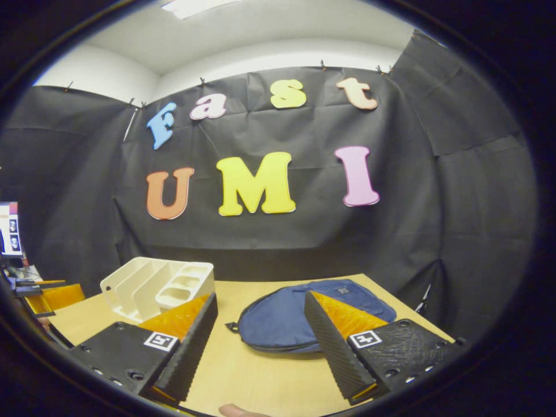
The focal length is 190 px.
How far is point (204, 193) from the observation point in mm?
833

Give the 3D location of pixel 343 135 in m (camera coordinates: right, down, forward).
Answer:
(0.331, -0.408, 0.811)

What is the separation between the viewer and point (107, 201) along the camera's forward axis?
752mm

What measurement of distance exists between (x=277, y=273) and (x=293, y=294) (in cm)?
30.5

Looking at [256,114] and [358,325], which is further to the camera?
[256,114]

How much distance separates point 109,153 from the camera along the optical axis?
745mm

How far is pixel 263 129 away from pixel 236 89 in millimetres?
397

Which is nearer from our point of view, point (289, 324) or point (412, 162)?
point (289, 324)

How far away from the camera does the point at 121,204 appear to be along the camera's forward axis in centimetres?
80.8

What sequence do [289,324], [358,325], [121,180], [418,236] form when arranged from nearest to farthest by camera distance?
[358,325] < [289,324] < [418,236] < [121,180]

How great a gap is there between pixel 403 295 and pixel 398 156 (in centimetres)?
80.9

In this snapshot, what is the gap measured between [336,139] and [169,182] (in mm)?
875

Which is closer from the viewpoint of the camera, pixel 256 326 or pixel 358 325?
pixel 358 325

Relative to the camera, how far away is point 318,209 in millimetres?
792

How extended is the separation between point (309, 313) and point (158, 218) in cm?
93.8

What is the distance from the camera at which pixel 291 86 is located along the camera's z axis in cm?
87.3

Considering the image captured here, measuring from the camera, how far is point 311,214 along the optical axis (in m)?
0.795

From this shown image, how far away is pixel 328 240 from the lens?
78.0 centimetres

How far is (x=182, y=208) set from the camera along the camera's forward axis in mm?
820

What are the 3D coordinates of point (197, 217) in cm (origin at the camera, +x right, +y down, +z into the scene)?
(-37.8, 4.7, 81.8)

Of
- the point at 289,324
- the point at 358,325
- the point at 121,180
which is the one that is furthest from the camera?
the point at 121,180

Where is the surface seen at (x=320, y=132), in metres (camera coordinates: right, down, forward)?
(0.217, -0.426, 0.832)

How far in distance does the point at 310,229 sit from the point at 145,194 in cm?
88.9
